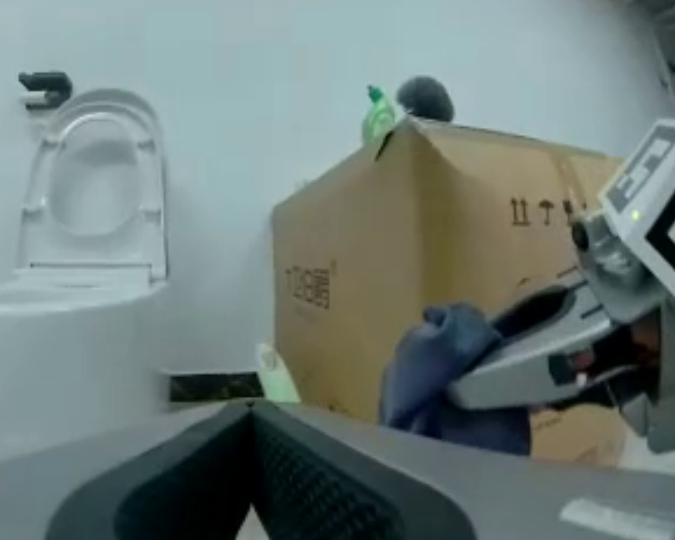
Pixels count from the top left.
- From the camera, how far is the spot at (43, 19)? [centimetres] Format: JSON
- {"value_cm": 80.4}
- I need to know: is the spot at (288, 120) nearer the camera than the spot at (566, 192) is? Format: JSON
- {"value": false}
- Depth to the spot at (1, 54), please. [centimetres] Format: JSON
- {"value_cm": 75.4}
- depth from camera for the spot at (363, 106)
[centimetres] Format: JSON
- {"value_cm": 128.7}
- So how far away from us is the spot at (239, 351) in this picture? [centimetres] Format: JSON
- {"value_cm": 114.1}
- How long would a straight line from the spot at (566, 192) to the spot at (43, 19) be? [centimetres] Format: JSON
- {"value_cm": 164.1}
